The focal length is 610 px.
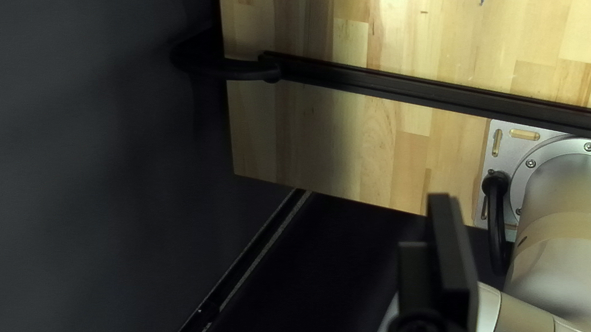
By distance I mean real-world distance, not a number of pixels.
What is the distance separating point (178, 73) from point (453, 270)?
25.51 inches

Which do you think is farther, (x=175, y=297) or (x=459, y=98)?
(x=175, y=297)

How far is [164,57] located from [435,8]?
30.6cm

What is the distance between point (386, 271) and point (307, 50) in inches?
18.89

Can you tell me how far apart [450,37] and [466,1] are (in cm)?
3.5

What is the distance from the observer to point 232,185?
905 millimetres

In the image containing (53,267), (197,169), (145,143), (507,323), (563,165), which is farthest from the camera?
(197,169)

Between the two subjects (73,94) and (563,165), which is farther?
(73,94)

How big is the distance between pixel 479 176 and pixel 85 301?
0.43 meters

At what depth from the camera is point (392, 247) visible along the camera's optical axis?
40.32 inches

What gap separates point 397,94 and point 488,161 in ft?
0.37

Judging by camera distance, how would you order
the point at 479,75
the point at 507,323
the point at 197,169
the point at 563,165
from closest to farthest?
the point at 507,323
the point at 563,165
the point at 479,75
the point at 197,169

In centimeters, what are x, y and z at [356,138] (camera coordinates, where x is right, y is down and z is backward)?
(6.6, -2.8, -64.0)

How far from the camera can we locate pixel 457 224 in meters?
0.12

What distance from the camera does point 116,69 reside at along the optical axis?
2.067 feet

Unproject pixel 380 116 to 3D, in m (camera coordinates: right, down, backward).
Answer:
(0.087, -0.050, -0.616)

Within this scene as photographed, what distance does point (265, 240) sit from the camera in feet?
3.41

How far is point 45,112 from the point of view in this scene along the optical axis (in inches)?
22.09

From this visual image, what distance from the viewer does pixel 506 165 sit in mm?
577

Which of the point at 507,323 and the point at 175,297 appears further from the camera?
the point at 175,297

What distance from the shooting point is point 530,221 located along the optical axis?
457mm

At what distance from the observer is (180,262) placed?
0.82 metres

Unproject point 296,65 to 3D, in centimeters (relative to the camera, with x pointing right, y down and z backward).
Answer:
(0.3, -9.9, -61.5)
